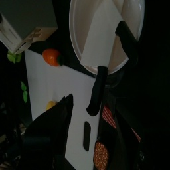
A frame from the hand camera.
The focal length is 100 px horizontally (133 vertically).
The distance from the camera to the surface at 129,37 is 12 centimetres.
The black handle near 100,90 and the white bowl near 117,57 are 4 centimetres apart.
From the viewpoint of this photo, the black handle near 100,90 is 14 centimetres away.
